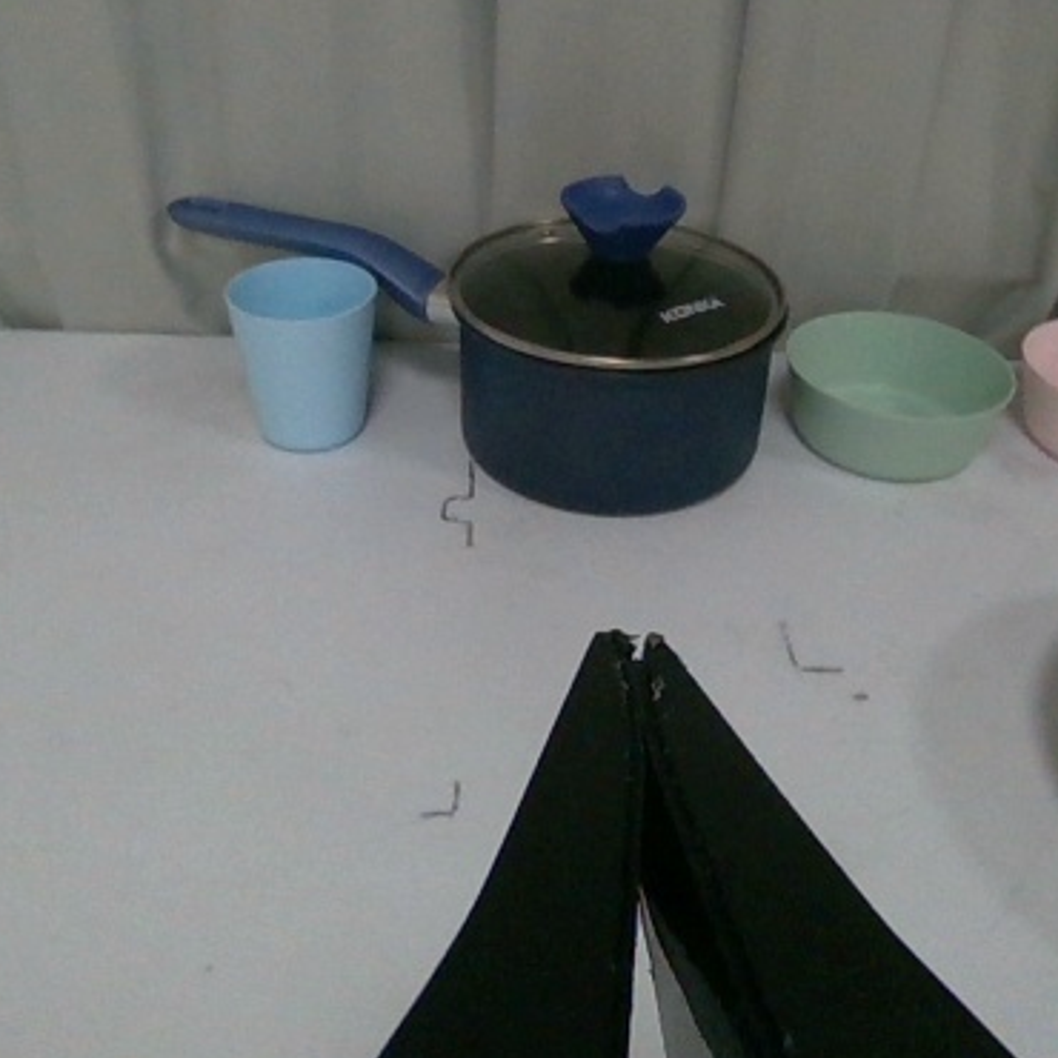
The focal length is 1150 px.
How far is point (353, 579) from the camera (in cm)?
52.2
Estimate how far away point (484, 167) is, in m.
0.622
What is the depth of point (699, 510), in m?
0.572
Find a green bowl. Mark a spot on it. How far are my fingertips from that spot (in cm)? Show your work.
Where the fingertips would meet: at (602, 643), depth ≈ 10.2 cm
Green bowl: at (899, 427), depth ≈ 57.1 cm
Ahead = object depth − fingertip depth = 57.1 − 10.2 = 46.9 cm
Right of the fingertips ≈ 19.0 cm
Down from the fingertips ≈ -0.9 cm
Distance = √(ahead² + right² + down²) = √(46.9² + 19.0² + (-0.9)²) = 50.6 cm
